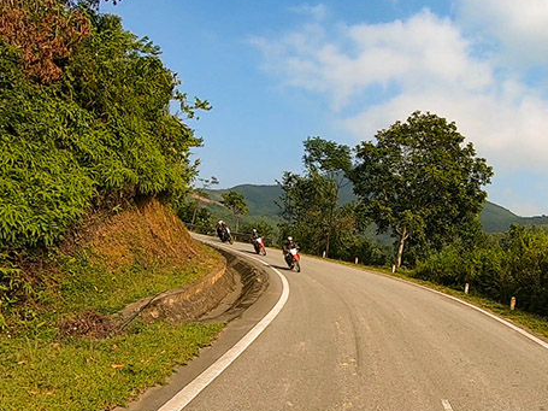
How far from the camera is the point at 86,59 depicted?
9.67m

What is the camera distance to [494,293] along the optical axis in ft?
50.9

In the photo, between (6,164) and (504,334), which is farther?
(504,334)

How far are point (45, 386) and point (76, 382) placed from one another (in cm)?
27

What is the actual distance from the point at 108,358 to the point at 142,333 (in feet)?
3.95

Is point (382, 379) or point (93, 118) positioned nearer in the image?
point (382, 379)

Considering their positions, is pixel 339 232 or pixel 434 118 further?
pixel 339 232

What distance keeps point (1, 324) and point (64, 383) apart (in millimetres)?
1921

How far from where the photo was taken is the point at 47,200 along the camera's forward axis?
6642mm

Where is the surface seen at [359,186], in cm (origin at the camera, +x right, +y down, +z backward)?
(618, -138, -3119)

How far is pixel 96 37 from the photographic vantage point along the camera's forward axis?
10.4 m

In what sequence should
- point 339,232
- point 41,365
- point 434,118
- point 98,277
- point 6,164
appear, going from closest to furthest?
point 41,365, point 6,164, point 98,277, point 434,118, point 339,232

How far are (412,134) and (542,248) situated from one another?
17056 mm

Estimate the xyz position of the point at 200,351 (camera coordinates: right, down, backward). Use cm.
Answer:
(-98, 195, -593)

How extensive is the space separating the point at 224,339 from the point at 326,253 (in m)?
30.4

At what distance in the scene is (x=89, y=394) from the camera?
414cm

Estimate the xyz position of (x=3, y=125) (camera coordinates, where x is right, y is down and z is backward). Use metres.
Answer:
(-4.13, -1.22, -7.01)

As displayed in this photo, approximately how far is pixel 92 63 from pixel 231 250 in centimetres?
1870

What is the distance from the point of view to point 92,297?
750 centimetres

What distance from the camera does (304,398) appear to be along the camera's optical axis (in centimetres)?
448

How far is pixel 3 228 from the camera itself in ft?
18.7

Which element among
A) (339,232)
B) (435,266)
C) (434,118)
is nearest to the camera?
(435,266)

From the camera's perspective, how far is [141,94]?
11.9 m
